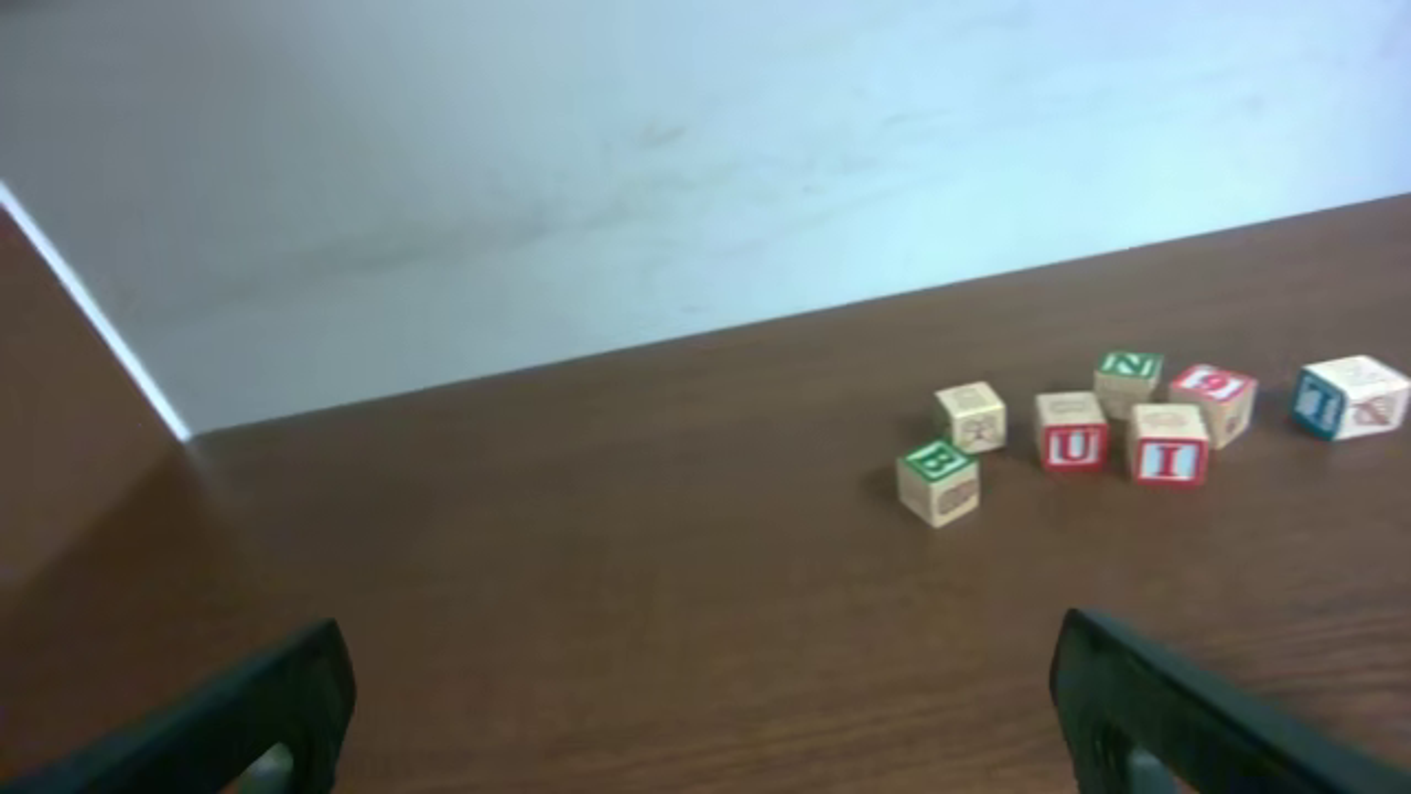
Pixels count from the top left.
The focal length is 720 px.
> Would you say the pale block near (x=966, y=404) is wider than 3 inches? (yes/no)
No
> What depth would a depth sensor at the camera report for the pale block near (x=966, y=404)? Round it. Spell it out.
Sixteen inches
